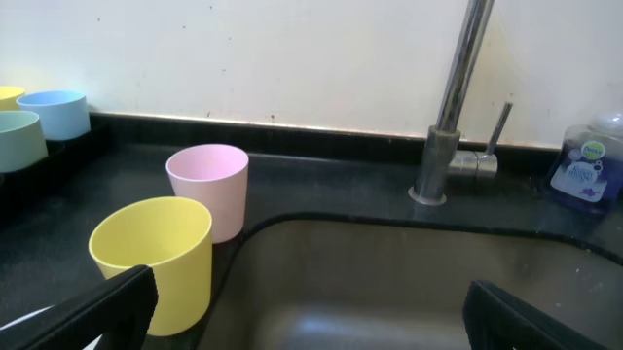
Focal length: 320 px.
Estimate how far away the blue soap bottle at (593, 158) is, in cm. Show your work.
True size ≈ 12.1 cm
Opposite edges: (574, 208), (611, 114)
Apparent size = √((611 − 574)² + (208 − 114)²) = 101 px
Depth = focal length × true size / apparent size = 320 × 12.1 / 101 = 38.3 cm
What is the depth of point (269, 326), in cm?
26.6
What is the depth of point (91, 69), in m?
0.48
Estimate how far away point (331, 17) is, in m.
0.42
